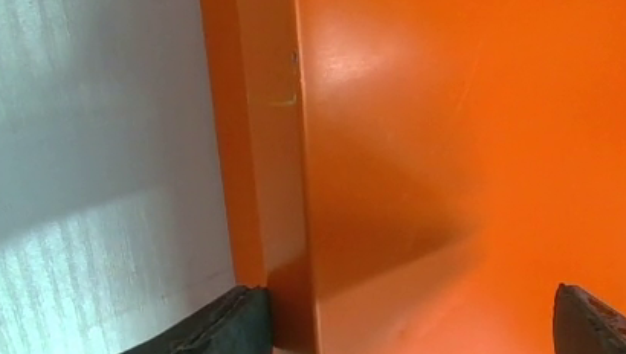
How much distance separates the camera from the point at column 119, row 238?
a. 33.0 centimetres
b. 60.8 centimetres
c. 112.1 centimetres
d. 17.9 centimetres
d.
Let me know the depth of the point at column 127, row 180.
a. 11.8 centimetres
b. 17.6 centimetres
b.
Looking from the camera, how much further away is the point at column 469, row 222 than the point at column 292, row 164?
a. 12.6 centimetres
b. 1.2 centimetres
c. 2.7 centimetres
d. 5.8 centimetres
c.
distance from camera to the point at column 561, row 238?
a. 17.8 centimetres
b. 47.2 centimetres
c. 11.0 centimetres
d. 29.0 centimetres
a.
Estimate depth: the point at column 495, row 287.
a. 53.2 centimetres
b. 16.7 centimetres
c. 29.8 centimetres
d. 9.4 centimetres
b.
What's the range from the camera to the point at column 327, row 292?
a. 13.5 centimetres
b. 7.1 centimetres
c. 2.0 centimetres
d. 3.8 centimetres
a.
